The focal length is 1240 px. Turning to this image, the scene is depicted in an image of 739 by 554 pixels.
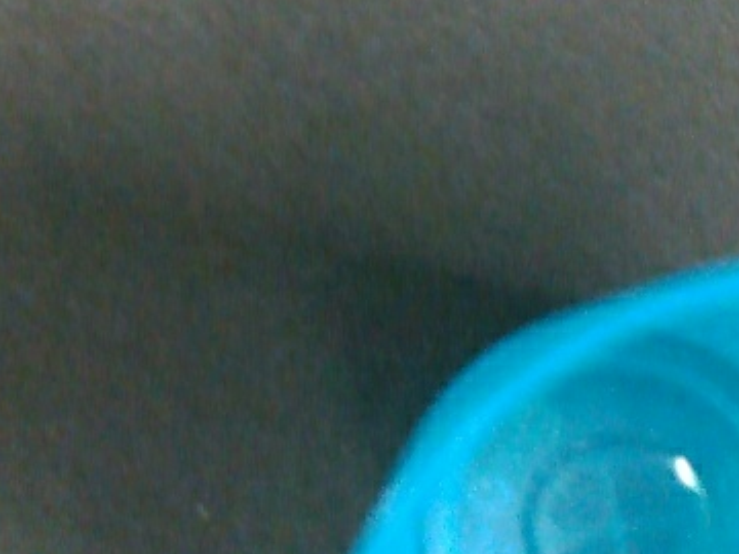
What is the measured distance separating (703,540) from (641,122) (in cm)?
5.6

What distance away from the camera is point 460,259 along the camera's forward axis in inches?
6.69

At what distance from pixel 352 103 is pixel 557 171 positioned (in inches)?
1.15

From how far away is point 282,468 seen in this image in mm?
171

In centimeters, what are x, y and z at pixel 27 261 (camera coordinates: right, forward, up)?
(-4.7, 16.9, 0.2)

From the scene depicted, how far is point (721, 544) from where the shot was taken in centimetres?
16.9

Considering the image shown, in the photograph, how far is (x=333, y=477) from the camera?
171mm

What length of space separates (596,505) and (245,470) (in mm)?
47

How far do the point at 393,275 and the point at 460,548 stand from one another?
0.04 m

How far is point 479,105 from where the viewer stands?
169 mm

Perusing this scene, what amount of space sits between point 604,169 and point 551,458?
0.04 meters

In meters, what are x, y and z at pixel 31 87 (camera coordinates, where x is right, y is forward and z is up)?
(-0.046, 0.168, 0.026)

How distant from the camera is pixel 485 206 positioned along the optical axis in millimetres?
170

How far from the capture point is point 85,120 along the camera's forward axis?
0.17 meters

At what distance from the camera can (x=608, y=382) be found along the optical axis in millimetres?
168

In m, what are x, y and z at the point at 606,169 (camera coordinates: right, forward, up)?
(0.032, 0.169, 0.015)

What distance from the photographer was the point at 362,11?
16.8cm

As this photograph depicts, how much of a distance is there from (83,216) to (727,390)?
89 mm
